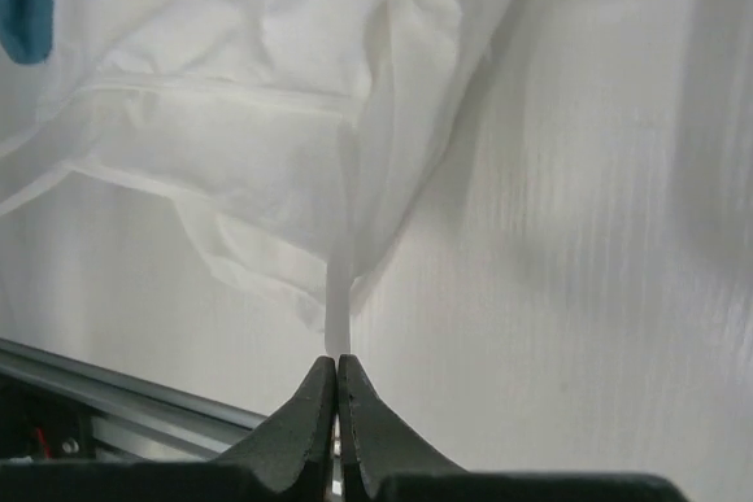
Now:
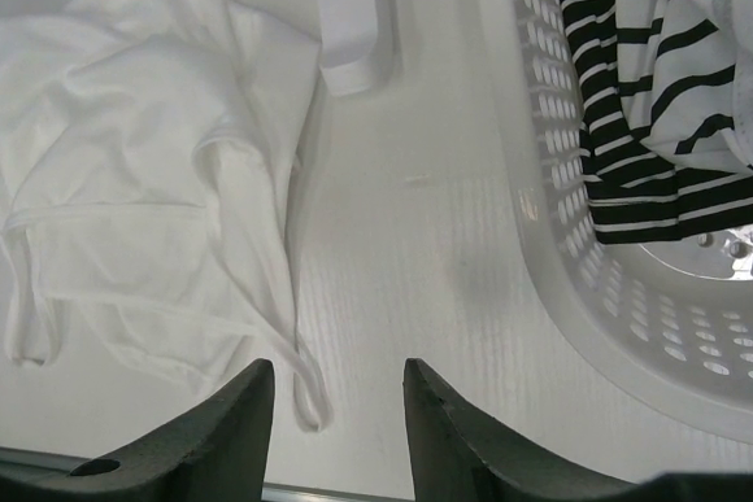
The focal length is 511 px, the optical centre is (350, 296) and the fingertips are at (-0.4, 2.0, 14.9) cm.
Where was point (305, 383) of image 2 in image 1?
[442, 339]
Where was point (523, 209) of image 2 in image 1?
out of view
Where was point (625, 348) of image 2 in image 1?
out of view
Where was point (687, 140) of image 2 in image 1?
out of view
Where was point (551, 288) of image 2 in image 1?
out of view
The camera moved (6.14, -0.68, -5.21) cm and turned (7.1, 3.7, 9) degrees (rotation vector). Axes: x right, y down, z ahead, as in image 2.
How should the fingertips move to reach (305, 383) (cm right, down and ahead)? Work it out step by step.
Same point in image 1: (442, 339)
Lens distortion: small
With the camera's turn undone = (442, 339) rotated by (-7.1, -3.7, -9) degrees = (420, 390)
Shift in x = 420 - 305 = 115 px
Pixels from centre = 420 - 350 = 70 px
Depth = (focal length · move right - pixels from centre · move ahead) / shift = (511 · 6.14 - 70 · (-5.21)) / 115 = (3137.54 - (-364.7)) / 115 = 3502.24 / 115 = 30.5 cm
Right of the camera = (x - centre x) · depth / focal length = (305 - 350) · 30.5 / 511 = -2.7 cm
Down from the camera = (y - centre y) · depth / focal length = (383 - 296) · 30.5 / 511 = 5.2 cm
From the fingertips = (right, down, depth) - fingertips = (-2.7, 5.2, 30.5) - (-0.4, 2.0, 14.9) = (-2.3, 3.2, 15.6) cm
Between the fingers? no
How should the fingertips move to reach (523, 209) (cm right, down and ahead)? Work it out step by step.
Same point in image 1: out of view, so can't triangulate
Depth by eye ≈ 15.0 cm
Right of the camera = (x - centre x) · depth / focal length = (523 - 350) · 15.0 / 511 = 5.1 cm
Down from the camera = (y - centre y) · depth / focal length = (209 - 296) · 15.0 / 511 = -2.6 cm
From the fingertips = (right, down, depth) - fingertips = (5.1, -2.6, 15.0) - (-0.4, 2.0, 14.9) = (5.5, -4.6, 0.1) cm
Between the fingers? no
